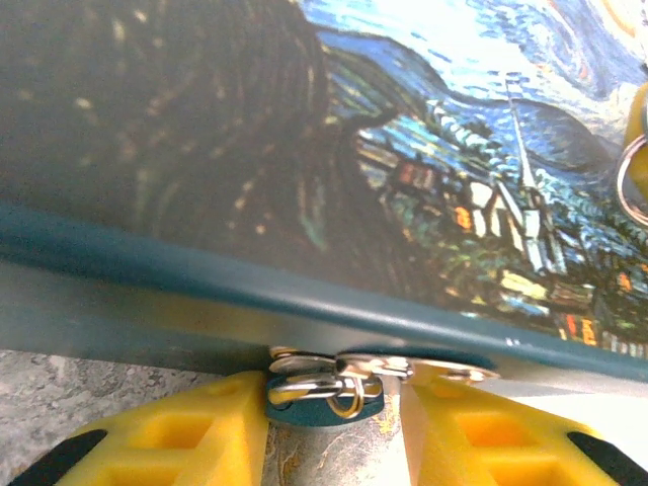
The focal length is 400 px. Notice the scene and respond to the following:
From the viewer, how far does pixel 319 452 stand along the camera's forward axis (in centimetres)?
10.2

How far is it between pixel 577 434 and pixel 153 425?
2.73 inches

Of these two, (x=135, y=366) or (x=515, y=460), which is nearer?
(x=515, y=460)

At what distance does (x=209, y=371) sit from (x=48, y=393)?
0.03m

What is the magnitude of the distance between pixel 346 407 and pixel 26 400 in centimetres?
6.4

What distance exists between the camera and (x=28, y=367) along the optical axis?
80 mm

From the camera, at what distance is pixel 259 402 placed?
0.269 feet

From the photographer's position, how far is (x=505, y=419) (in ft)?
0.23

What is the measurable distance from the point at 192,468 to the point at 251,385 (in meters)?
0.03

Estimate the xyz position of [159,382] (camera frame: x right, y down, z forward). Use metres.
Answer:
(-0.039, 0.032, 0.090)

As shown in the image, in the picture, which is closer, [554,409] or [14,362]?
[14,362]

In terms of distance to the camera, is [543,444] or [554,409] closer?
[543,444]

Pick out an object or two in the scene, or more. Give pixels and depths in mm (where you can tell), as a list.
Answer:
- key ring [631, 180]
- tiny teal padlock [319, 411]: 82 mm
- blue-and-yellow swirl-painted box [253, 153]

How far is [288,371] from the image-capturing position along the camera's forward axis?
77 mm

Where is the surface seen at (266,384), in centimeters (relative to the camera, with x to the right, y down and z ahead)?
(-1.4, 3.2, 8.9)

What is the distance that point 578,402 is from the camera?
6.38 inches

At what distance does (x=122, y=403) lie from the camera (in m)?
0.09

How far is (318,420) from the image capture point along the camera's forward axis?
0.08m
